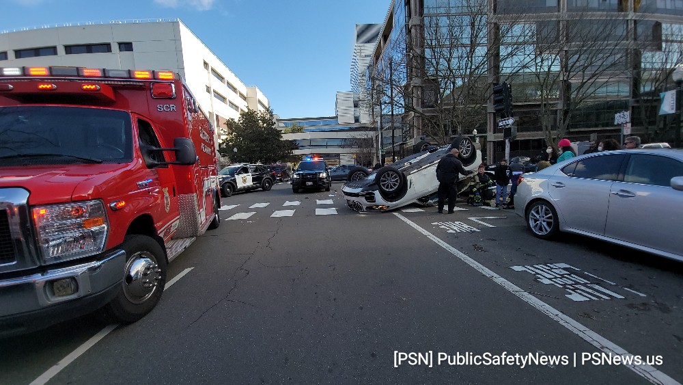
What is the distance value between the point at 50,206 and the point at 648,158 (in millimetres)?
6797

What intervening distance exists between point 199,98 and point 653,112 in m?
50.3

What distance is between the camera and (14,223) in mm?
2121

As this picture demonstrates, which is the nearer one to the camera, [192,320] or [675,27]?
[192,320]

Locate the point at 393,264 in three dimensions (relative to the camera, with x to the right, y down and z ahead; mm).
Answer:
(784, 1090, 4566)

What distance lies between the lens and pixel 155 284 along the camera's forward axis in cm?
326

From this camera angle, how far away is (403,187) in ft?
29.0

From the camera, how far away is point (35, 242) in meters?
2.17

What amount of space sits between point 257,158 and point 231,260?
36432 mm

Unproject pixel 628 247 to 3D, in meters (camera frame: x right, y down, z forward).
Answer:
(4.23, 0.82, 4.43)

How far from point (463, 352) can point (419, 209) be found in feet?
23.5

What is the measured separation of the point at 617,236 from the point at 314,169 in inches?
573

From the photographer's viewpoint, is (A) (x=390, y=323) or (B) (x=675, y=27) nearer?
(A) (x=390, y=323)

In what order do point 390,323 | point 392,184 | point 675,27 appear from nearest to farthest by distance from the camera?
point 390,323 < point 392,184 < point 675,27

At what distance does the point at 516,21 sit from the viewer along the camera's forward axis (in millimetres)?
19031

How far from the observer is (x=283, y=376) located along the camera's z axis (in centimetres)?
222

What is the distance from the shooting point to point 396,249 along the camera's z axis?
208 inches

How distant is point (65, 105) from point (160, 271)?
6.82ft

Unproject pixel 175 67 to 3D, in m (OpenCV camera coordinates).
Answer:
(-19.94, -15.05, 36.16)

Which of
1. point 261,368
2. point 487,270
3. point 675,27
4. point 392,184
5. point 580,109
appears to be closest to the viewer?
point 261,368

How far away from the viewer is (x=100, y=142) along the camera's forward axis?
3209 mm

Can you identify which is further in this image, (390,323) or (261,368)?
(390,323)

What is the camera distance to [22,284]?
6.82 feet
